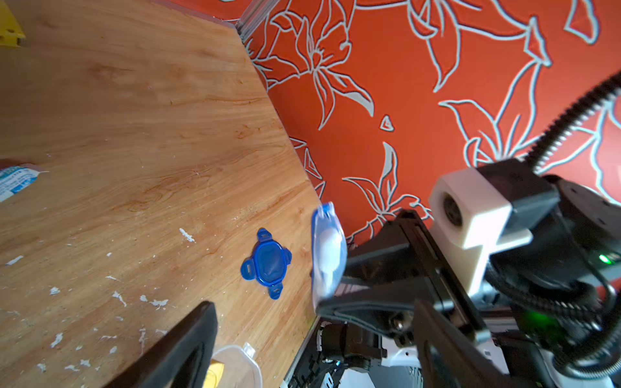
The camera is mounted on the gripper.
quick check: the blue four-tab lid at column 264, row 267 left or right of the tool tip
Answer: Left.
how far in front of the tool tip is the blue four-tab lid at column 264, row 267, along the approach
Report lengths in millimeters.
Answer: 254 mm.
